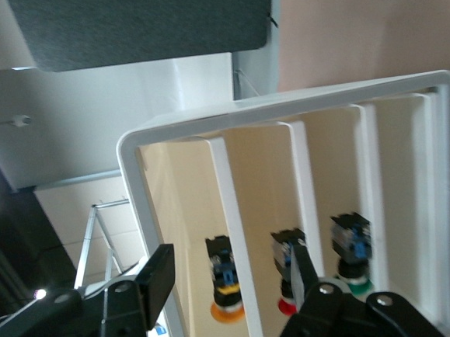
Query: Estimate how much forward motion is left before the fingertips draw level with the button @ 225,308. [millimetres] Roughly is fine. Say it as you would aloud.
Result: one hundred twenty-one millimetres
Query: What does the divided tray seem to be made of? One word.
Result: Plastic
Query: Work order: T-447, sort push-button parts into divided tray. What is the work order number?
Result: The work order number is T-447.
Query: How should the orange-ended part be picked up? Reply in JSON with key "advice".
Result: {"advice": "Grip it gently by its sides, lift it straight up and avoid hitting the dividers."}
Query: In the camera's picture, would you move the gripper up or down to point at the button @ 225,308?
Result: down
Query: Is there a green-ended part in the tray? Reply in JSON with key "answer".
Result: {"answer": "yes"}
